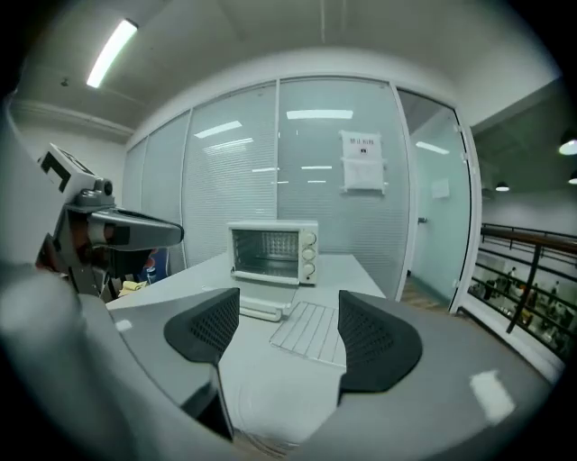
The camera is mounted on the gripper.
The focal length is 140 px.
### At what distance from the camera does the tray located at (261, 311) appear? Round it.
I'd estimate 0.37m.

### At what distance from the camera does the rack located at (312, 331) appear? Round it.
I'd estimate 0.32m.

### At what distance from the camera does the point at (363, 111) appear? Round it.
I'd estimate 0.84m.

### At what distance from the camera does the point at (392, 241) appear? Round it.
I'd estimate 0.92m.

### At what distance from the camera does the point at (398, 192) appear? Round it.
I'd estimate 0.88m.

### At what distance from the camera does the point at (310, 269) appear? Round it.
I'd estimate 0.53m.

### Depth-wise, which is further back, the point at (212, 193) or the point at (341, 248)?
My answer is the point at (212, 193).

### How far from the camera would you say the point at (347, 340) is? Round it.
Estimated at 0.07m.

